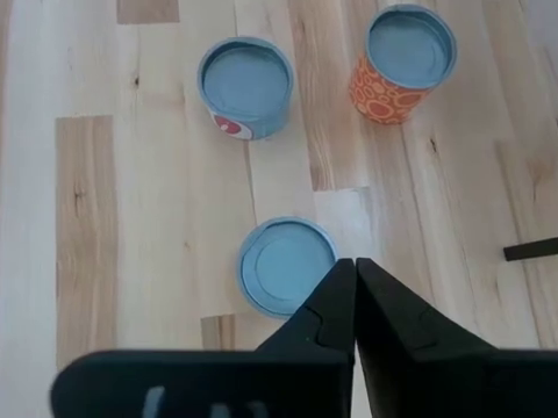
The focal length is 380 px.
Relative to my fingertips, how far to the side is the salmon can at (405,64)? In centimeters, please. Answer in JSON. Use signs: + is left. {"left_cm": -5}
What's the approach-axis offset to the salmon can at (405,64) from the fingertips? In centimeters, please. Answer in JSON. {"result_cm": 18}
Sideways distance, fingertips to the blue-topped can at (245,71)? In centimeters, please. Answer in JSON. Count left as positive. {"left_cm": 6}
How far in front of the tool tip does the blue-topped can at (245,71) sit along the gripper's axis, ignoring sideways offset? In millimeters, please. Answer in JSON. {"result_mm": 188}
